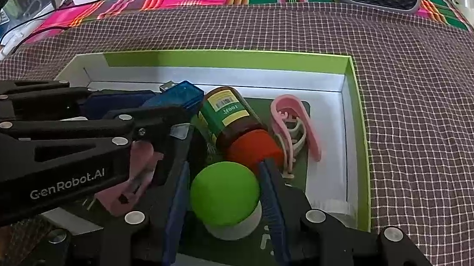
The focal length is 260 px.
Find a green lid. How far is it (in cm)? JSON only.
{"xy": [224, 191], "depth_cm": 11.2}
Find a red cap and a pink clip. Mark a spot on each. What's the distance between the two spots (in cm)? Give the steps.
Red cap: pixel (253, 146), depth ≈ 13.4 cm
Pink clip: pixel (286, 106), depth ≈ 16.7 cm
Offset in the image plane ≈ 3.3 cm
Depth offset = 16.7 − 13.4 = 3.3 cm
Total distance = √(offset in the image plane² + depth offset²) = √(3.3² + 3.3²) = 4.7 cm
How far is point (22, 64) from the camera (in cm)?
29.1
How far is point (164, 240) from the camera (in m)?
0.071
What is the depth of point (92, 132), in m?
0.106
